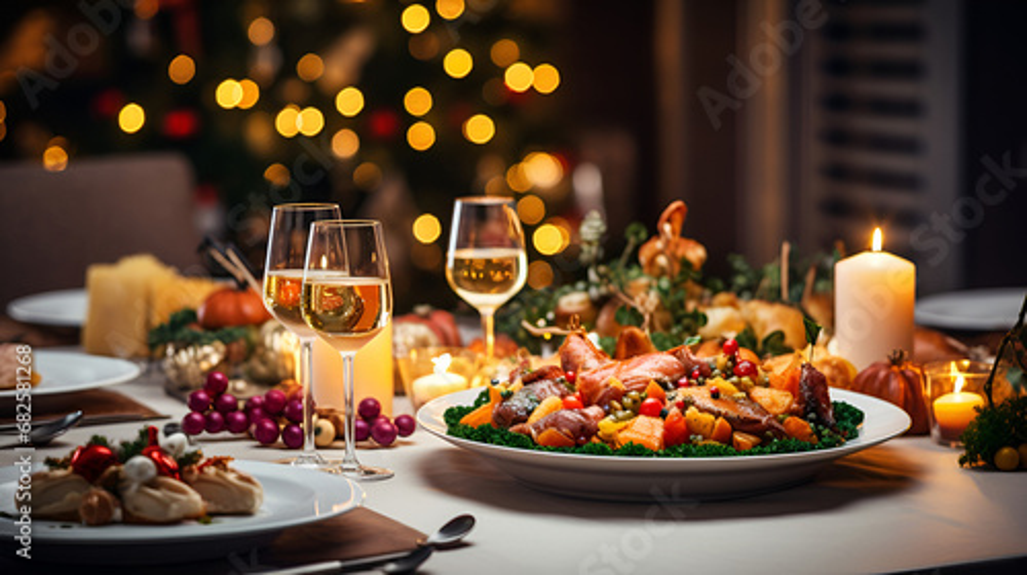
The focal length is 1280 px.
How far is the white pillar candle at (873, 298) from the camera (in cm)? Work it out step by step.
Edge pixels: (876, 226), (873, 364)
Physical size ≈ 18.7 cm
Size in pixels = √((876 − 873)² + (364 − 226)²) = 138 px
Distance from the camera = focal length × physical size ÷ size in pixels = 1280 × 18.7 ÷ 138 = 173.4 cm
